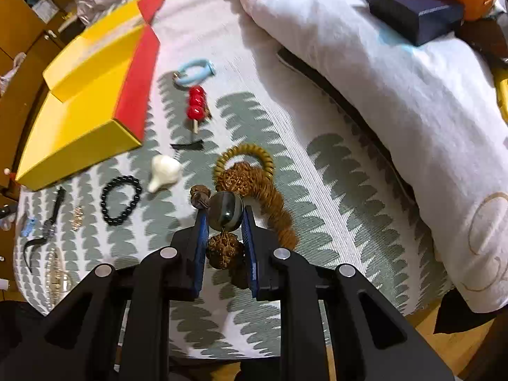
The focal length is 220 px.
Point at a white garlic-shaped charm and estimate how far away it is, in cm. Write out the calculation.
Location: (165, 172)
Edge pixels: (151, 173), (181, 177)
Size in the image = sqrt((181 - 151)**2 + (177 - 173)**2) = 30 px
Physical size ~ 3.1 cm
Depth = focal length * physical size / size in the image = 220 * 3.1 / 30 = 22.7 cm
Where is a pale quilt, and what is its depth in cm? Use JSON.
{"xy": [386, 49], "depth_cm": 11.7}
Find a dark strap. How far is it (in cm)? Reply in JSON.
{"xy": [54, 214], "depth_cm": 29.0}
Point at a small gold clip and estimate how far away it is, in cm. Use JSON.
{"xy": [77, 217], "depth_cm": 26.5}
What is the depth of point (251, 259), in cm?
7.7
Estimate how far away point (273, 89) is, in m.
0.26
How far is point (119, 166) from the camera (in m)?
0.26
